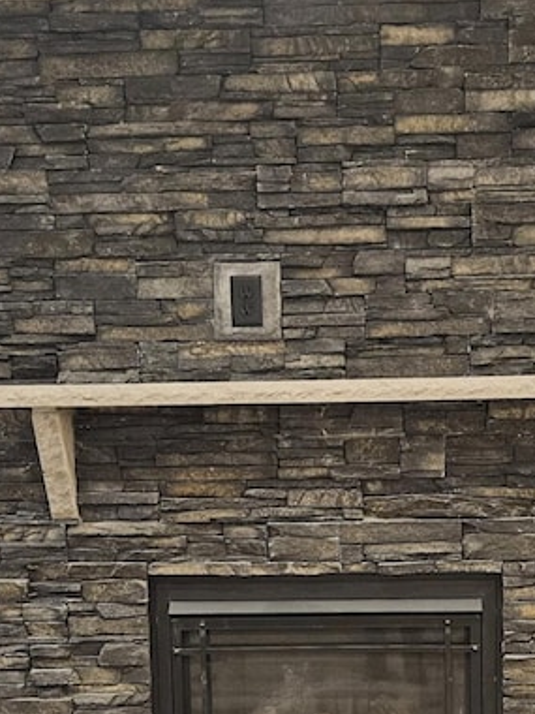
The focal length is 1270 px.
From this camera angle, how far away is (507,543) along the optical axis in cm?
275

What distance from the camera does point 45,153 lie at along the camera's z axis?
111 inches

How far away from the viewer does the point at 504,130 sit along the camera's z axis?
273cm

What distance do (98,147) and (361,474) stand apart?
0.91 meters

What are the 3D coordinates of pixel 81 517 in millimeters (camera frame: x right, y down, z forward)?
(-416, 362, 2851)

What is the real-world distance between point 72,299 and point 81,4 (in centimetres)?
63

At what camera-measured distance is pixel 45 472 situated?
2.78 metres

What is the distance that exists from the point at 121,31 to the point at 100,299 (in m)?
0.57

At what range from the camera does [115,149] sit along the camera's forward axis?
9.23 ft

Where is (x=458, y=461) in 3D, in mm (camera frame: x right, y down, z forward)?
(422, 230, 2764)

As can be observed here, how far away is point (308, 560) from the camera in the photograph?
9.18 ft

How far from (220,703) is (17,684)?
1.52 ft

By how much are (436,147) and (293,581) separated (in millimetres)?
1003

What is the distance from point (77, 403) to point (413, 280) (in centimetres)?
76

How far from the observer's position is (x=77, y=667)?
9.37 feet

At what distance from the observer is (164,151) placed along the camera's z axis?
2.80m

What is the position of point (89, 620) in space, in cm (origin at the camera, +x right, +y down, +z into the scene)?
(-40, 60, 285)

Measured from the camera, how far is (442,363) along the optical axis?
275 centimetres
